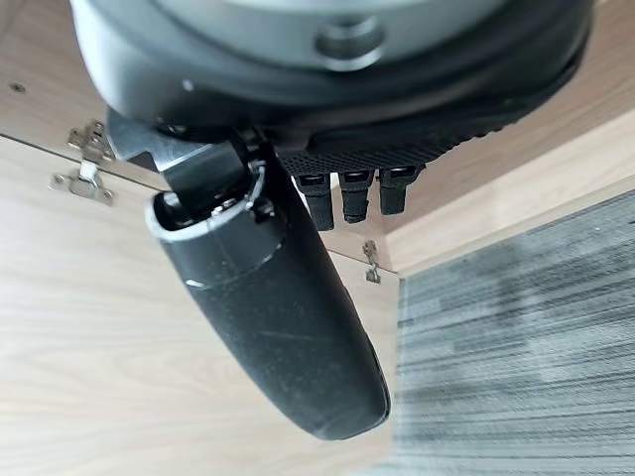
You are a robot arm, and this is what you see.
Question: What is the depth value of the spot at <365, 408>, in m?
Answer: The camera is 0.084m from the spot at <365, 408>.

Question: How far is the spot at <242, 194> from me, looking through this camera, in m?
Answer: Its depth is about 0.058m.

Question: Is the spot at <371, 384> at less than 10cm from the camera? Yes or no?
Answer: Yes

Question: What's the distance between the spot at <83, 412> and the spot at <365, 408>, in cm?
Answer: Around 37.3cm.

